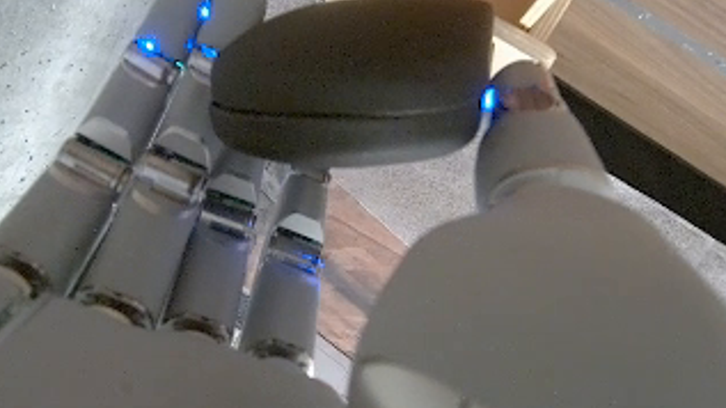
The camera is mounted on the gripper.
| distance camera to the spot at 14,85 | 21.7 inches. |
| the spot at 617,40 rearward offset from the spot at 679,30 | 2.6 inches. |
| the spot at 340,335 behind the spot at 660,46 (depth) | 8.0 inches. |
